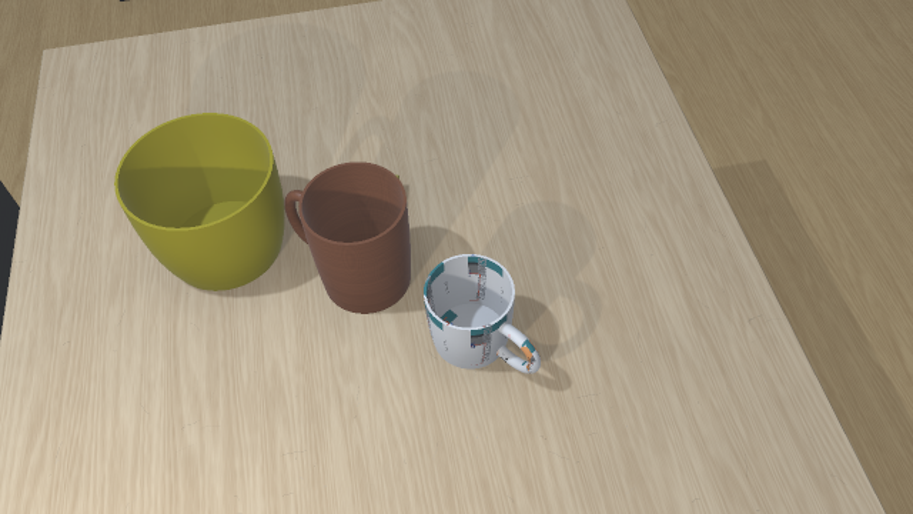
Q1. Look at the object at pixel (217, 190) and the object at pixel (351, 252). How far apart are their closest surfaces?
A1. 6mm

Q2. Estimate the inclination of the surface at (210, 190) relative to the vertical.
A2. 14°

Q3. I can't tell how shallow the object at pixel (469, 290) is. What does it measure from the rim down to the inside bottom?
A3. 68mm

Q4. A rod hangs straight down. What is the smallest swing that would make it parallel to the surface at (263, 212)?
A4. 1°

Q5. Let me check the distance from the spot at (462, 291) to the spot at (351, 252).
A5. 118mm

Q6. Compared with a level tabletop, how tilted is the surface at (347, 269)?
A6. 89°

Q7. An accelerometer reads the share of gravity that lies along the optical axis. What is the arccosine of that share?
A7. 36°

